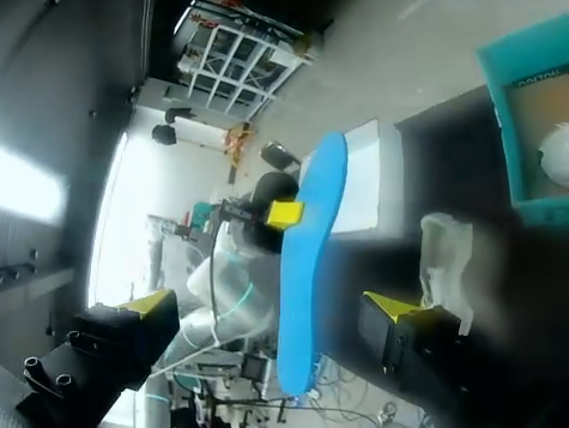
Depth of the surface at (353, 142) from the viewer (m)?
0.67 m

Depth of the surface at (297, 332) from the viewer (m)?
0.21 m

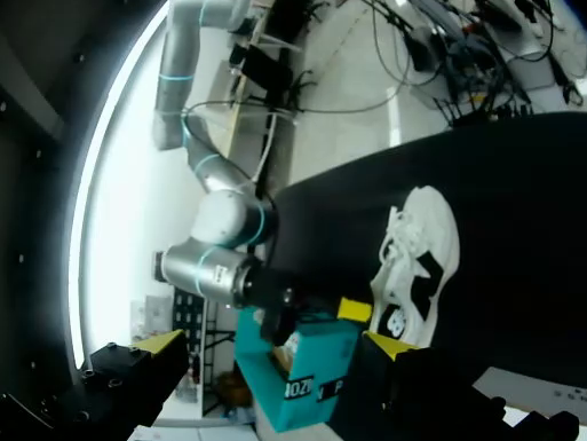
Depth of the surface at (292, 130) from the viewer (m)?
2.99 m

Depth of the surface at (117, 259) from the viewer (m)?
2.49 m

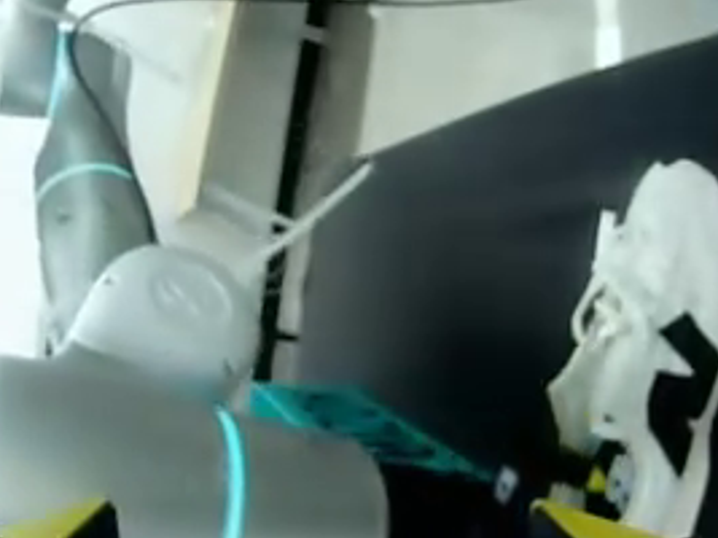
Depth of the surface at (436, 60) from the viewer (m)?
2.25 m

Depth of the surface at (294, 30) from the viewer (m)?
3.57 m

